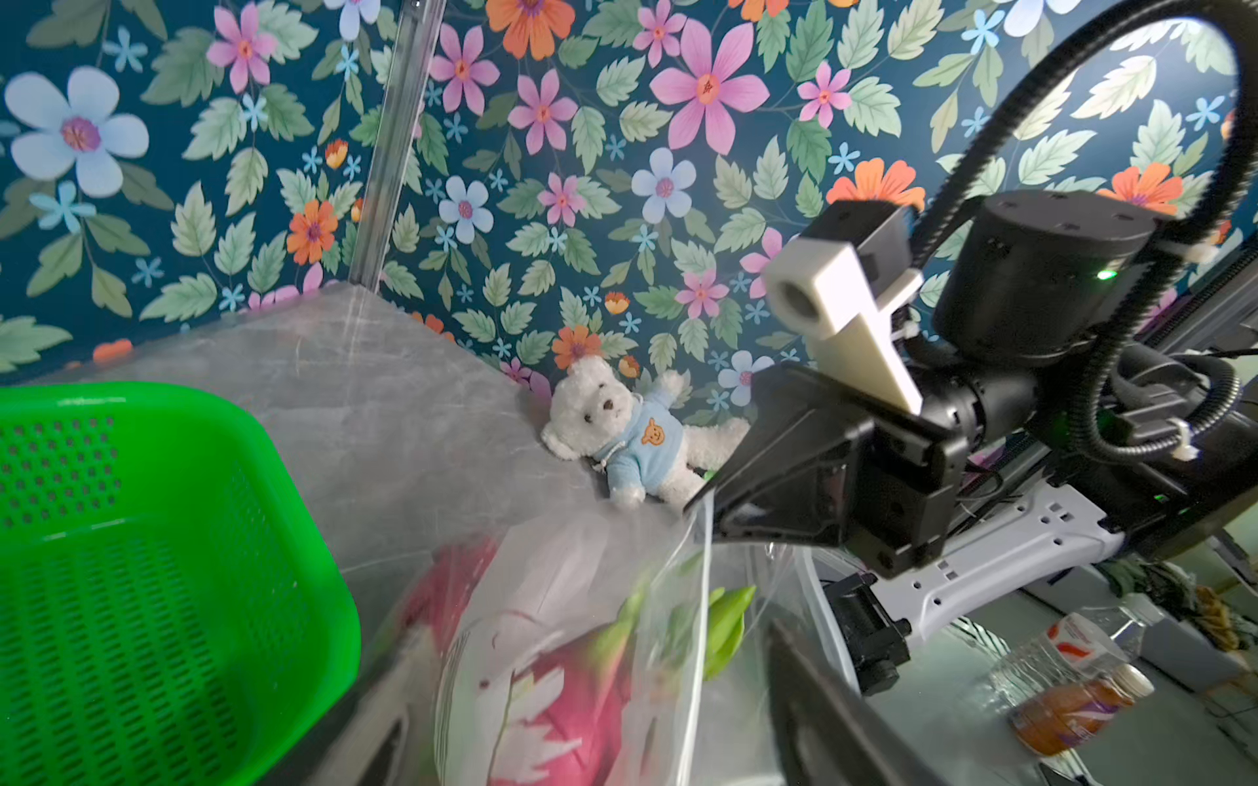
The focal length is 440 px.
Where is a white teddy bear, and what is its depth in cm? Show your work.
Location: (609, 424)
Endpoints: (564, 380), (691, 469)
Span in the image = √((691 − 564)² + (469 − 380)²) = 155 px
True span ≈ 22.1 cm
Distance = focal length × true span / span in the image = 440 × 22.1 / 155 = 62.7 cm
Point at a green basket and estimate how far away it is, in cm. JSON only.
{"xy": [181, 642], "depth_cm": 28.6}
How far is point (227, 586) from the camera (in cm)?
30.9
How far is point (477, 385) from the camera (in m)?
0.650
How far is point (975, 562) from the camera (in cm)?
39.9
